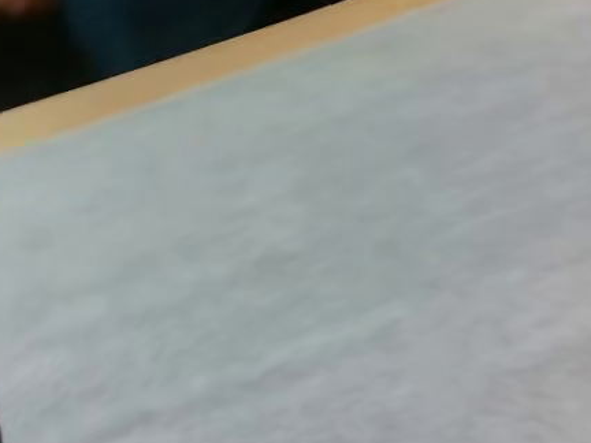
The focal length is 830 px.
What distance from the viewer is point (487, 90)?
564mm

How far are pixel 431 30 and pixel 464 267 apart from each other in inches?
8.23

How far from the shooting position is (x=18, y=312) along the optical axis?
0.496 meters

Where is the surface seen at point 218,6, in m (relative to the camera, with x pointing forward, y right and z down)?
(0.690, -0.064, -0.178)

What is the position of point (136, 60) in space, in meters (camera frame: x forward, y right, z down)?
(0.737, -0.141, -0.143)

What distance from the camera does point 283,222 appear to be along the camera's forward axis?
1.690 feet

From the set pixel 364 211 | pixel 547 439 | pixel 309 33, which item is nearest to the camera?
pixel 547 439

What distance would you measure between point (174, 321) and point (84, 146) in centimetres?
16.8

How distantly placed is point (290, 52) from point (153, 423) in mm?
298

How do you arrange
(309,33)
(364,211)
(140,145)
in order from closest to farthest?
(364,211) < (140,145) < (309,33)

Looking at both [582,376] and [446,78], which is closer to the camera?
[582,376]

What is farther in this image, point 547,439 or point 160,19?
point 160,19

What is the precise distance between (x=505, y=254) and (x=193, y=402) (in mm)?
194

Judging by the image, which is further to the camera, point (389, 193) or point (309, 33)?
point (309, 33)

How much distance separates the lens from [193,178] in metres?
0.548

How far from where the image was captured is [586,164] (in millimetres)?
515

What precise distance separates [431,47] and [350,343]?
0.246 m

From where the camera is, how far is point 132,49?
73.2 cm

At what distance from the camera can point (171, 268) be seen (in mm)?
503

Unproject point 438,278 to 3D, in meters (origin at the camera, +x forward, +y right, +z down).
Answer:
(0.477, 0.081, 0.032)

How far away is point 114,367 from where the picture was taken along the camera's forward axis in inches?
18.29

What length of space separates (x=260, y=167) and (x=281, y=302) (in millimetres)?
108

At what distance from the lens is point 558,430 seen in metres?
0.414
